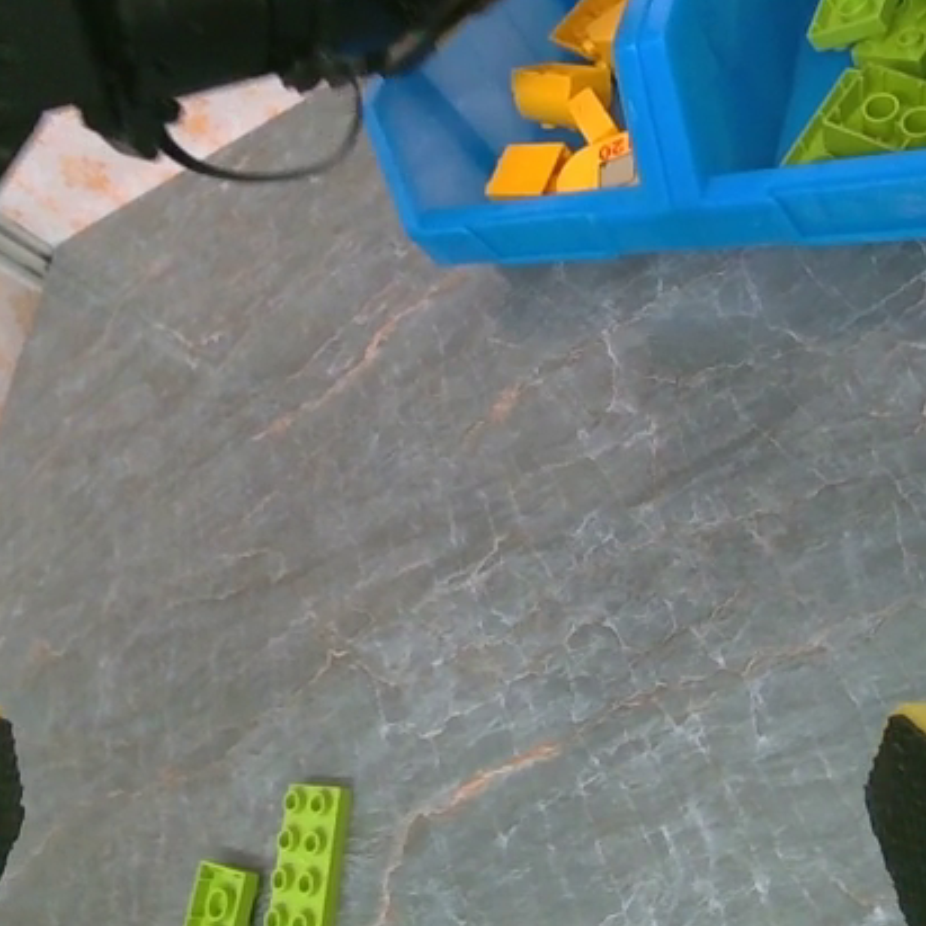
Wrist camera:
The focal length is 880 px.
Taking the bin at (724, 77) as the fixed target, in which direction, right or left, must the green lego at (318, 809) travel within the frame? -> right
Toward the bin at (724, 77), does the green lego at (318, 809) need to move up or down in the image? -> up
Does a forward translation of 0.5 metres carry the gripper's fingertips past the point level with the green lego at (318, 809)? (yes/no) -> yes
